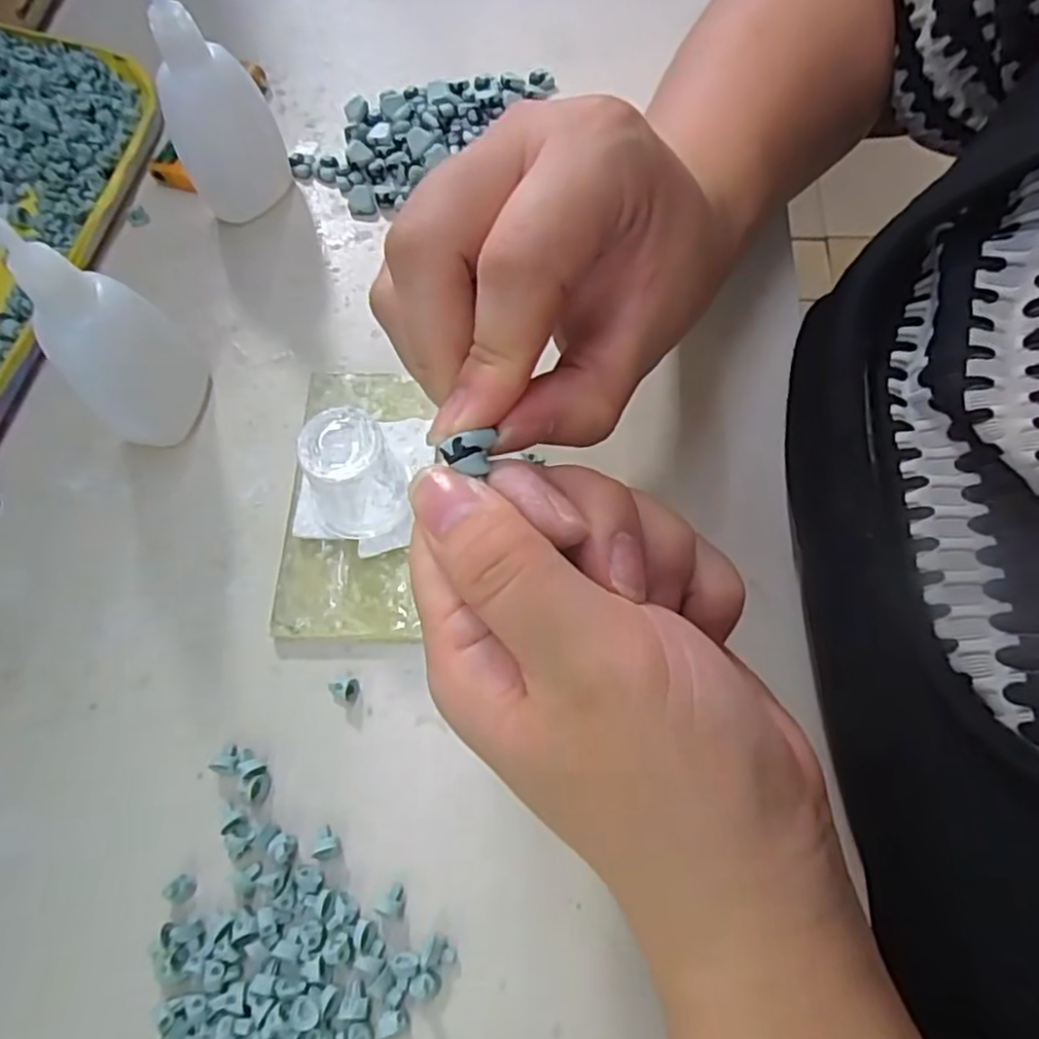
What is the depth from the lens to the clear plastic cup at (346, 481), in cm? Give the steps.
Edges: (352, 407), (352, 539)
True span across the view ~ 4.5 cm
Apparent span = 539 - 407 = 132 px
Focal length ~ 660 px
Distance from the camera = focal length * true span / apparent span = 660 * 4.5 / 132 = 22.5 cm
